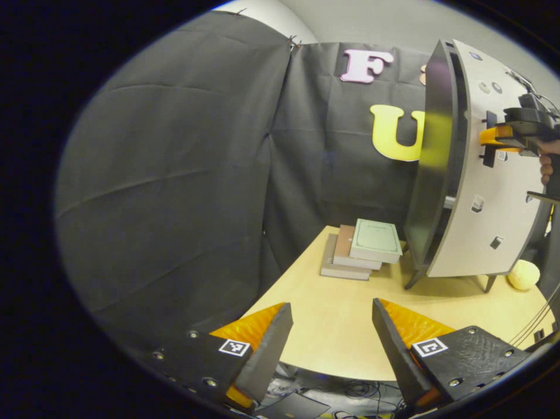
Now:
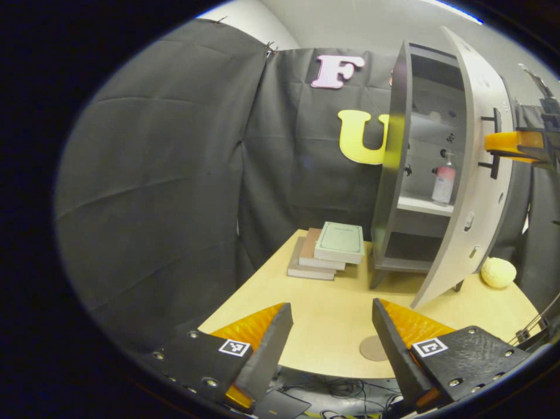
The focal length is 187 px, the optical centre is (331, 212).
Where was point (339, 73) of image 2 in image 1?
[368, 68]
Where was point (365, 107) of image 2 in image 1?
[397, 103]
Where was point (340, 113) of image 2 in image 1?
[372, 108]
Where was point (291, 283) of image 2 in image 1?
[324, 282]
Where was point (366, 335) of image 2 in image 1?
hidden
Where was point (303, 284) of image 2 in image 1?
[337, 284]
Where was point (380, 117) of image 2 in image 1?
[413, 113]
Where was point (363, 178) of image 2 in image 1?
[397, 175]
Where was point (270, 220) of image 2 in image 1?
[298, 216]
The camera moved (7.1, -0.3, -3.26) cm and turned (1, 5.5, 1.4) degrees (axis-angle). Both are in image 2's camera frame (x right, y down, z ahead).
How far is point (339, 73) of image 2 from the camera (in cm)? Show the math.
Same point in image 1: (368, 68)
Lens distortion: too large to triangulate
Depth by eye ≈ 81.1 cm
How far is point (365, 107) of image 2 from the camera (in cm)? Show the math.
Same point in image 1: (397, 103)
Lens distortion: too large to triangulate
Depth by eye ≈ 86.4 cm
